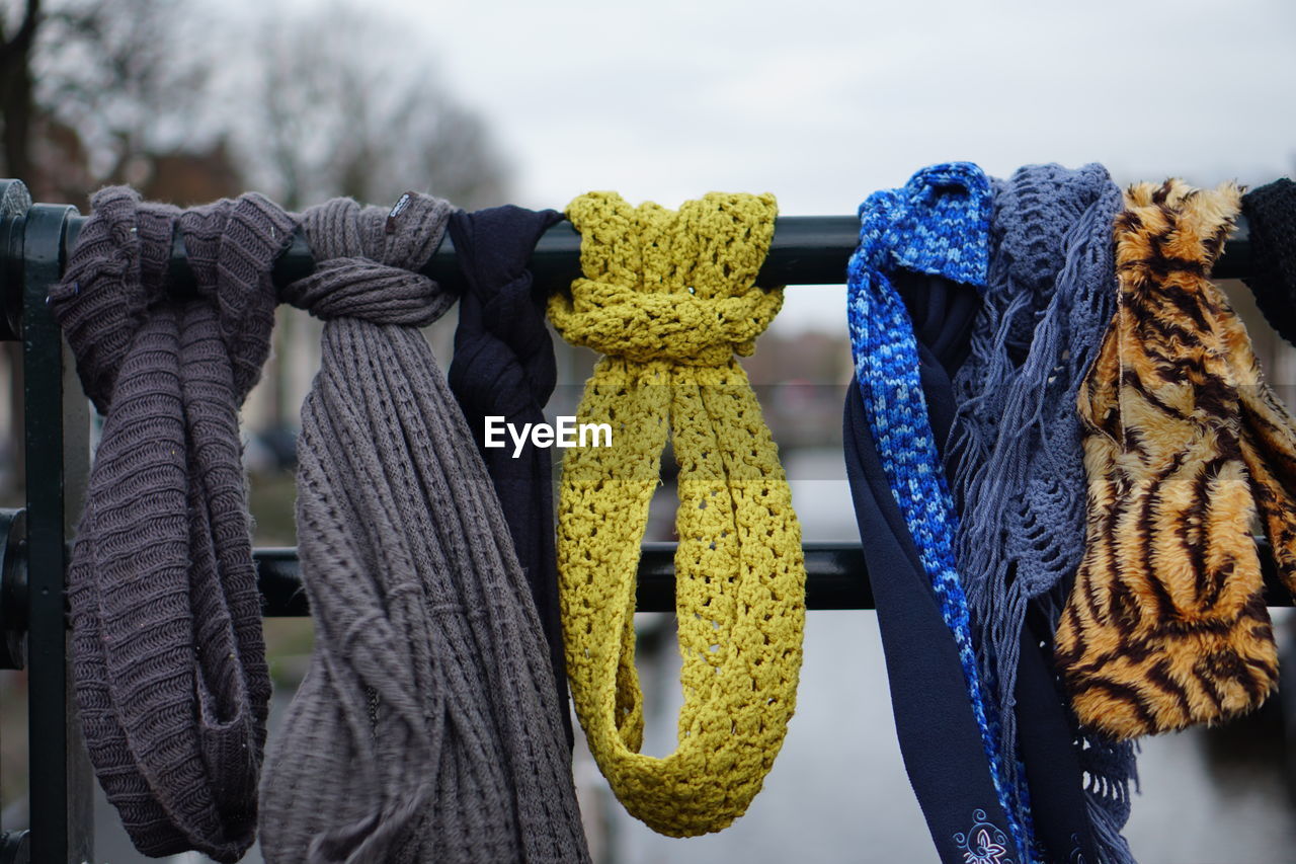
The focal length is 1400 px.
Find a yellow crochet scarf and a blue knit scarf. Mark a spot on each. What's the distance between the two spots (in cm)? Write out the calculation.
Yellow crochet scarf: at (721, 514), depth: about 116.2 cm
Blue knit scarf: at (898, 401), depth: about 115.7 cm
Difference in the image plane: about 17.4 cm
Depth difference = 116.2 - 115.7 = 0.5 cm
Straight-line distance = sqrt(difference in the image plane^2 + depth difference^2) = sqrt(17.4^2 + 0.5^2) = 17.4 cm
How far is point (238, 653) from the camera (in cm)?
114.5
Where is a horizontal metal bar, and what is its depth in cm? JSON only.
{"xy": [564, 252], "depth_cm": 117.7}
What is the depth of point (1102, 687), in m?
1.07
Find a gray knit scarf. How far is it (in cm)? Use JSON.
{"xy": [169, 514], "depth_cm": 112.0}
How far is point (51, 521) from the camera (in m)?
1.17
